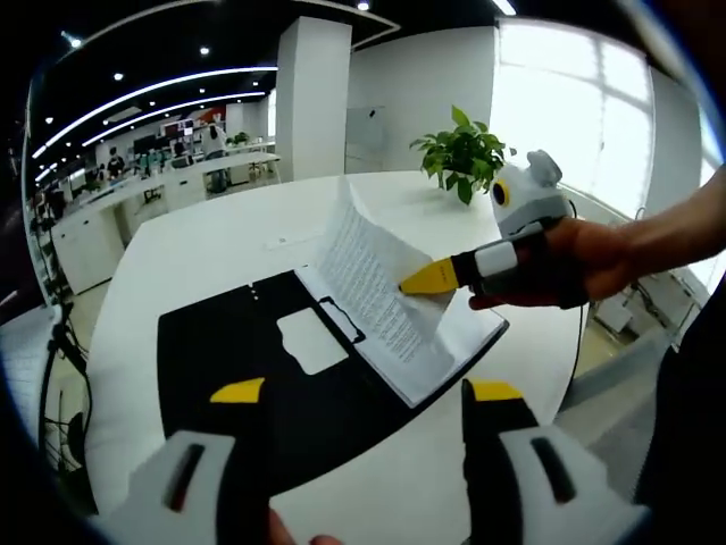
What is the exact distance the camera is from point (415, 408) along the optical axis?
0.225 meters

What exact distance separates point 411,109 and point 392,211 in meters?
2.564

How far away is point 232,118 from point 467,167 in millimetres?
7734

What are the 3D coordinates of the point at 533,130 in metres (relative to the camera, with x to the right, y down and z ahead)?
(1.644, -1.383, 1.564)

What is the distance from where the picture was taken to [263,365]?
0.850 ft

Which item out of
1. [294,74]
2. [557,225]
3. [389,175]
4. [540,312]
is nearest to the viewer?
[557,225]

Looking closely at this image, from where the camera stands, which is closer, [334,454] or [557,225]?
[557,225]

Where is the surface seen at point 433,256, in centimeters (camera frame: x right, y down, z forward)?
(15.2, -3.6, 50.1)

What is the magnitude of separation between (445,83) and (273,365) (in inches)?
119.31

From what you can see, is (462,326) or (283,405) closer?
(283,405)

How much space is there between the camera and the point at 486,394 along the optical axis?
0.084 meters

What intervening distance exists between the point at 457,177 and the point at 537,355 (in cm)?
68.2

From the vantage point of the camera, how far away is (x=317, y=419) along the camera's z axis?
209mm

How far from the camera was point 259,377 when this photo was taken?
24.3 centimetres

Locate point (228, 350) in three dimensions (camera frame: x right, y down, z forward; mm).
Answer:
(-177, 103, 269)

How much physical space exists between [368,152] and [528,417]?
3640 mm

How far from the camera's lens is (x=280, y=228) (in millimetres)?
585

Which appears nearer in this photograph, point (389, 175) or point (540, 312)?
point (540, 312)

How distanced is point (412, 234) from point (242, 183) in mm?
4860

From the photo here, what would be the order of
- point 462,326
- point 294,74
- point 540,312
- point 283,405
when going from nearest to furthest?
1. point 283,405
2. point 462,326
3. point 540,312
4. point 294,74

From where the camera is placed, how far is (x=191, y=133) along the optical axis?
3.227 m

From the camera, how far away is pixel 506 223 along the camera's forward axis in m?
0.212

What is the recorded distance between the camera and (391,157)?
2.978 meters
